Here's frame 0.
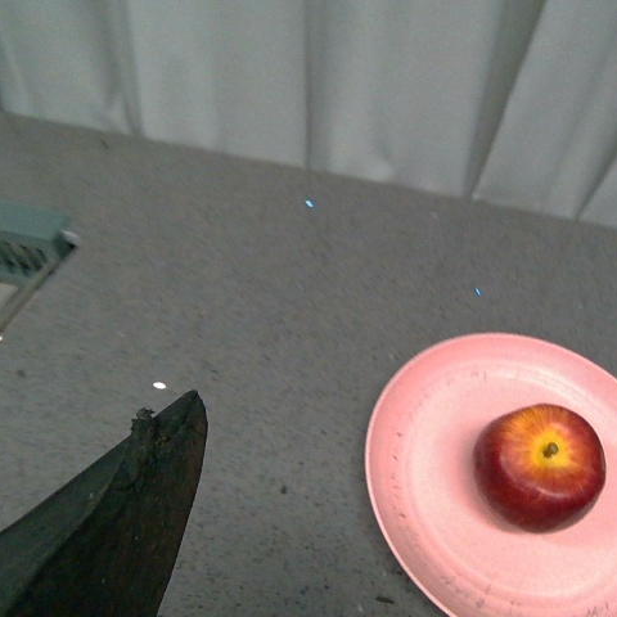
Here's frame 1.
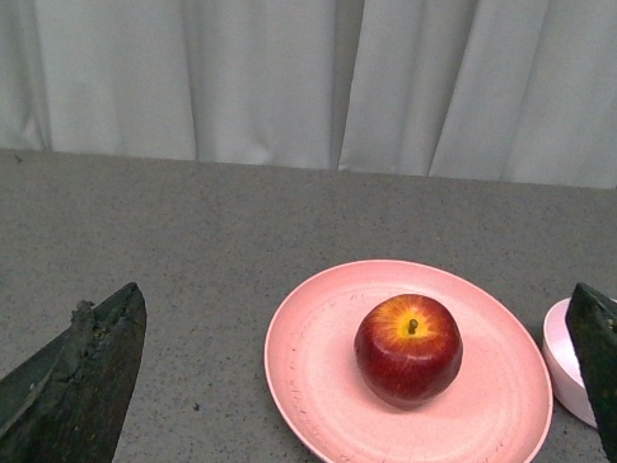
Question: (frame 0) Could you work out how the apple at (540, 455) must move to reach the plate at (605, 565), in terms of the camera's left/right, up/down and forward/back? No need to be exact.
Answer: 5cm right, 8cm down, 3cm forward

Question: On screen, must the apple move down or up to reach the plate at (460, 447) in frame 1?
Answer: down

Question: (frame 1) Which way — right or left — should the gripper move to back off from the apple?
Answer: left

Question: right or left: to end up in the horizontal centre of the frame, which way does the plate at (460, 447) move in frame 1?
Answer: left

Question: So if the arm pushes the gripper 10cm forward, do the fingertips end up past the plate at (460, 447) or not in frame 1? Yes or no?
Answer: no

